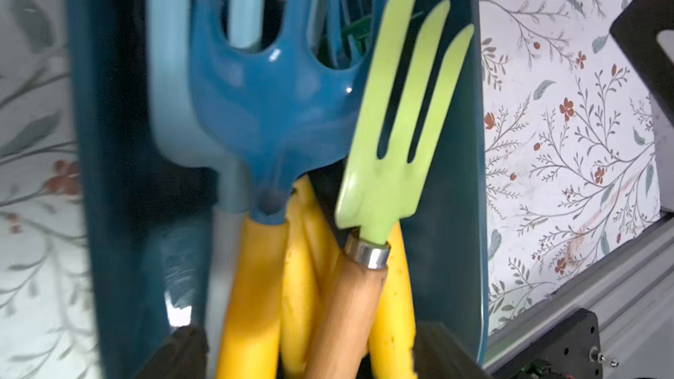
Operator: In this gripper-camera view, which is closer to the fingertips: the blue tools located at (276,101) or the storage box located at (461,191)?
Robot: blue tools
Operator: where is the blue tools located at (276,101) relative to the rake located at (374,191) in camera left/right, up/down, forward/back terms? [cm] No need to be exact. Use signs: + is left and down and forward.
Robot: [4, -3, -2]
